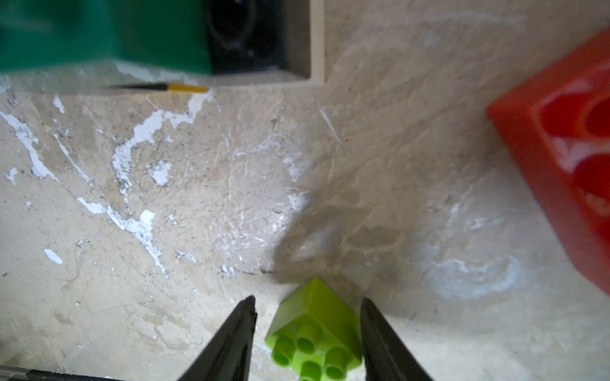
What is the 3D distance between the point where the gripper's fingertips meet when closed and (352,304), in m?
0.024

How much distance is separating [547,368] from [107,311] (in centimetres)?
26.6

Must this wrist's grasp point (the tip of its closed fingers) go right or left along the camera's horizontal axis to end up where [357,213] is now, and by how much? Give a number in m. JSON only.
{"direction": "right", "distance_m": 0.022}

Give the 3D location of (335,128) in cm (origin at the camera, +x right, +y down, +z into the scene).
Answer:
(1.2, -2.1, 7.9)

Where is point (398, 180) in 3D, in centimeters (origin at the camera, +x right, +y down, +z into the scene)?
(3.5, -0.3, 7.9)

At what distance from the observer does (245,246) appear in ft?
0.357

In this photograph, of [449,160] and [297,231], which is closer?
[449,160]

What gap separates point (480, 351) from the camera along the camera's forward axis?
3.66 inches

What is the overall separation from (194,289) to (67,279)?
12.5 cm

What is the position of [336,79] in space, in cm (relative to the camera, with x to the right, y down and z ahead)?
(1.1, -3.5, 7.4)

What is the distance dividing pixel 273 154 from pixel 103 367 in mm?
273

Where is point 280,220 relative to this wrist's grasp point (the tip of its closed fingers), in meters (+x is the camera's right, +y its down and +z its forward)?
(-0.011, -0.037, 0.003)

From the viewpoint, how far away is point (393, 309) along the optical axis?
9.8 centimetres

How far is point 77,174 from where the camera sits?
125 mm

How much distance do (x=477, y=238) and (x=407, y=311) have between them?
0.137 feet

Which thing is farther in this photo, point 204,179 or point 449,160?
point 204,179

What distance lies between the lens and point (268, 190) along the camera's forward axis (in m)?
0.095

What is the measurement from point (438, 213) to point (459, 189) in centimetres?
1.0

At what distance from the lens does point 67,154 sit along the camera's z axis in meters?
0.122

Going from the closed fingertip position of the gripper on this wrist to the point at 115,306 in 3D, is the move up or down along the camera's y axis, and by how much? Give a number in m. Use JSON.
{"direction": "down", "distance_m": 0.032}

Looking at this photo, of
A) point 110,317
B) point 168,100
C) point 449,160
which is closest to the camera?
point 449,160

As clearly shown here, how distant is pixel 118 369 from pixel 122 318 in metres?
0.076

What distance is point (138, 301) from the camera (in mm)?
151

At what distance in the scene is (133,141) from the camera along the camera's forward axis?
10.6cm

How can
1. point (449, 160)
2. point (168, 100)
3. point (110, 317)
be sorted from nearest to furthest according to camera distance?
1. point (449, 160)
2. point (168, 100)
3. point (110, 317)

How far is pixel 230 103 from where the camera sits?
87 mm
